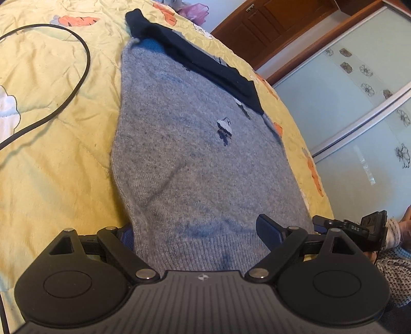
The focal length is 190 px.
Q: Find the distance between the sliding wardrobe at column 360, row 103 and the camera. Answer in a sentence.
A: Relative to the camera, the sliding wardrobe at column 360, row 103 sits at a depth of 868 millimeters.
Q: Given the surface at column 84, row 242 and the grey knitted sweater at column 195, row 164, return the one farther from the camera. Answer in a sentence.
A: Out of the surface at column 84, row 242 and the grey knitted sweater at column 195, row 164, the one further from the camera is the grey knitted sweater at column 195, row 164.
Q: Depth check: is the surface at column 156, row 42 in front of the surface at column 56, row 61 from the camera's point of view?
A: Nope.
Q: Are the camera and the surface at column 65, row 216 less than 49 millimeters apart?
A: Nope.
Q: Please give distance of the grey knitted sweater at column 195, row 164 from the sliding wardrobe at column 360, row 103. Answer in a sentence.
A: The actual distance between the grey knitted sweater at column 195, row 164 and the sliding wardrobe at column 360, row 103 is close to 1288 millimeters.
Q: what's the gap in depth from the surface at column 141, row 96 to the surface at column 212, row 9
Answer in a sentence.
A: How much farther the surface at column 212, row 9 is than the surface at column 141, row 96 from the camera: 1512 millimeters.
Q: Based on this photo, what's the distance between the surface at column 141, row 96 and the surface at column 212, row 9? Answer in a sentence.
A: Measured point to point, the surface at column 141, row 96 and the surface at column 212, row 9 are 2417 millimeters apart.
